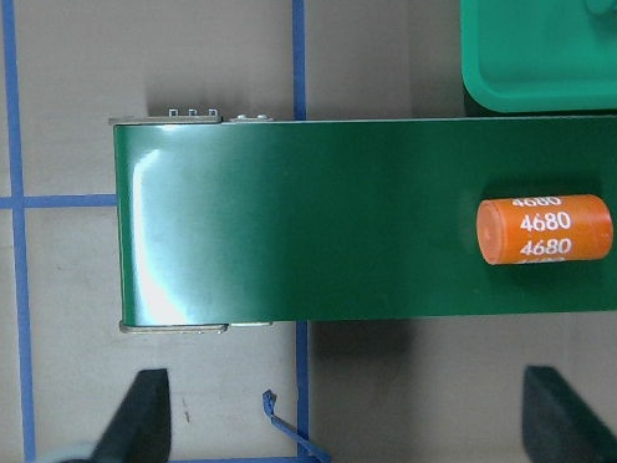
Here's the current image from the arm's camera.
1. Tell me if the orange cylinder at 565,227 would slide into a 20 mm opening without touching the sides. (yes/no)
no
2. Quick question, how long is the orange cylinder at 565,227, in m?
roughly 0.092 m
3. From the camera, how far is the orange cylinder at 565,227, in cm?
roughly 40.4 cm
